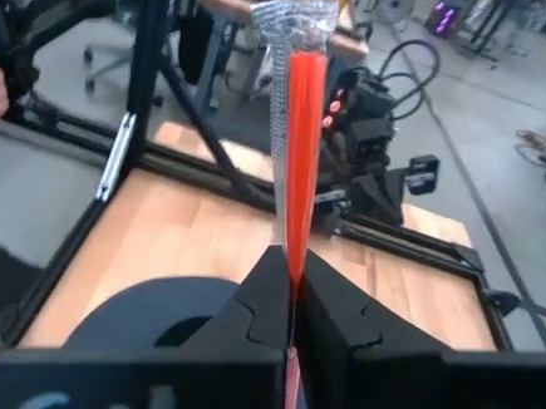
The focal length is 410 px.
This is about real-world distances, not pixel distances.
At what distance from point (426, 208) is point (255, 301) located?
217.0cm

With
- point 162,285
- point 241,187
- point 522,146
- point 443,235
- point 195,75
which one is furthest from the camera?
point 522,146

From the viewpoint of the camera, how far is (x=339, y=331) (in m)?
0.064

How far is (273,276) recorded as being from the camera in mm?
83

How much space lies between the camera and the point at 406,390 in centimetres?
4.5

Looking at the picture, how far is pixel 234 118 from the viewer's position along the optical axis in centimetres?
203.5

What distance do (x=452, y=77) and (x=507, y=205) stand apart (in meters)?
1.541

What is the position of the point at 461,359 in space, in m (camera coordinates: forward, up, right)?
(0.036, -0.013, 0.016)

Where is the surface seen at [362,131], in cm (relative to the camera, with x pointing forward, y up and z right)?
(56.3, 10.1, 12.1)

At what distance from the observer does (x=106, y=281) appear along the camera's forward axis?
55.4cm

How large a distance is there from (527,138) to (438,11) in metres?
1.532

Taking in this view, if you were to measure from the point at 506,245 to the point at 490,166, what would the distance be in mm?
695

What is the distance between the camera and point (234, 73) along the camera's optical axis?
7.679ft

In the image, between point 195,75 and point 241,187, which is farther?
point 195,75

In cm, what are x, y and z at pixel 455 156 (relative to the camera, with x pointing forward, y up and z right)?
(255.6, 30.0, 111.8)

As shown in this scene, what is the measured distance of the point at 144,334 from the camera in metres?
0.516

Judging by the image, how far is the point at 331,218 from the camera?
2.370ft

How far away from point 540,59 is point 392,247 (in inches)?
175.16

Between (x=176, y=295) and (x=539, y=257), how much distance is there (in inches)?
85.00

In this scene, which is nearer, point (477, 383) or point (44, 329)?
point (477, 383)

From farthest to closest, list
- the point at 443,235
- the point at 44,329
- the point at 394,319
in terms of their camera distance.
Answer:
the point at 443,235 → the point at 44,329 → the point at 394,319

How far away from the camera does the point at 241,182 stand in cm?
72.0

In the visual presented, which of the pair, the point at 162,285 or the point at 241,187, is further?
the point at 241,187
